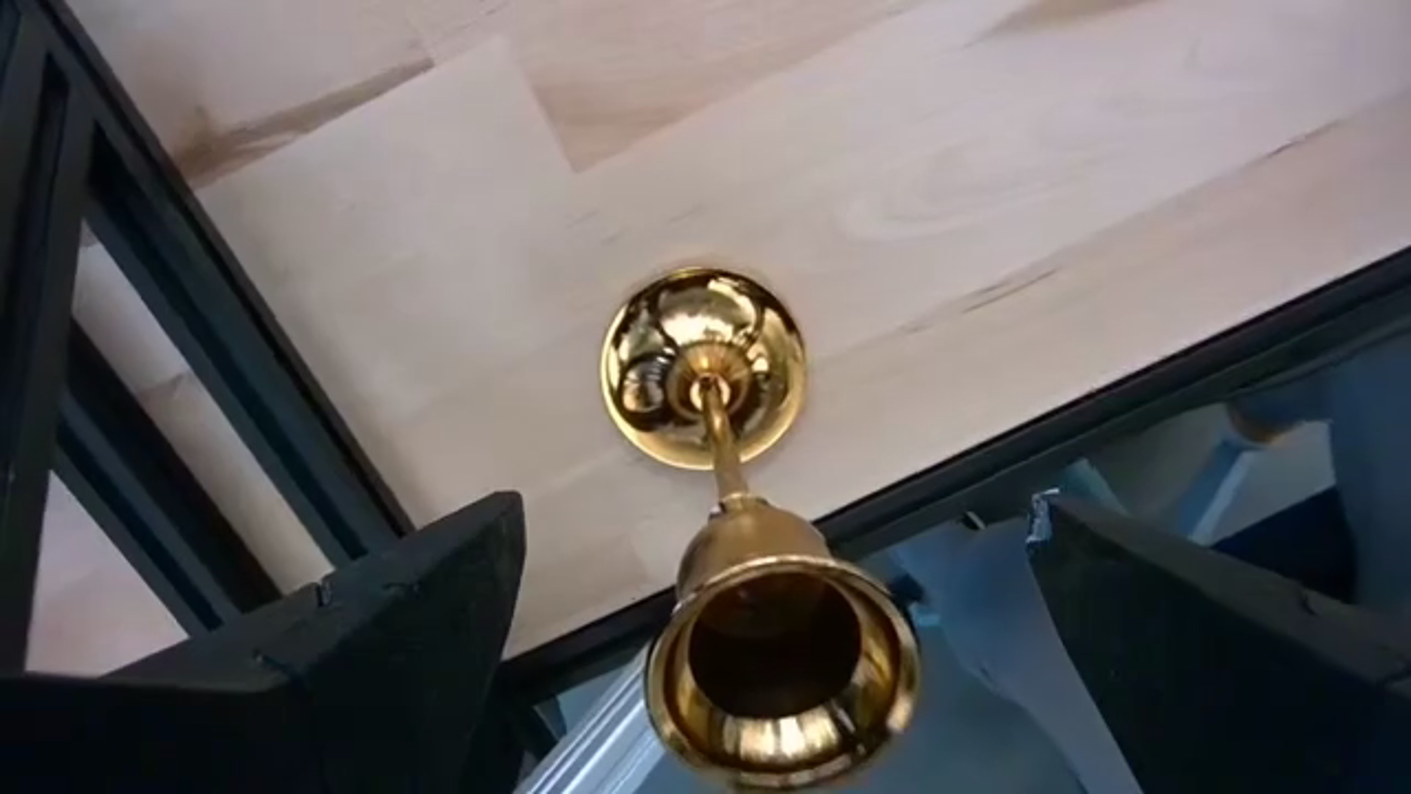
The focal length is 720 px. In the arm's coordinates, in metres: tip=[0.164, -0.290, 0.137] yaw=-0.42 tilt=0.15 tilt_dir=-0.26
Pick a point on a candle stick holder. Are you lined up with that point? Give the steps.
Candle stick holder: at (711, 398)
Going straight down, the gripper lands at: (776, 527)
Error right in the picture: about 0.004 m
Error up in the picture: about -0.012 m (as if seen from straight overhead; perspective puts the point's pixel above the landing spot)
Picture right, in the arm's axes = (cos(yaw), sin(yaw)) = (cos(-0.42), sin(-0.42)) = (0.913, -0.408)
Picture up, in the arm's axes = (-sin(yaw), cos(yaw)) = (0.408, 0.913)
Move = error right * picture right + error up * picture up = 0.004 * (0.913, -0.408) + (-0.012) * (0.408, 0.913) = (-0.001, -0.013) m
New position = tip + move = (0.164, -0.290) + (-0.001, -0.013) = (0.163, -0.303) m
Distance to move = sqrt((-0.001)^2 + (-0.013)^2) = 0.013 m
Lined up (within 0.02 m)? 0.013 < 0.02, so yes
